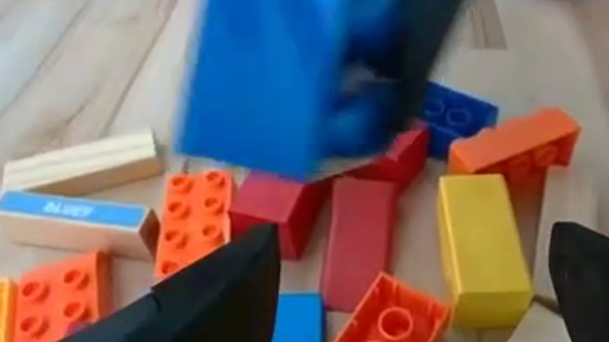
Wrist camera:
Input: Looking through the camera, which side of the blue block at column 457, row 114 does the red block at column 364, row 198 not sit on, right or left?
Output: Right
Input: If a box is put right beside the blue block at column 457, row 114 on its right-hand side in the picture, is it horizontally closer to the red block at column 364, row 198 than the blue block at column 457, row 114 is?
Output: No
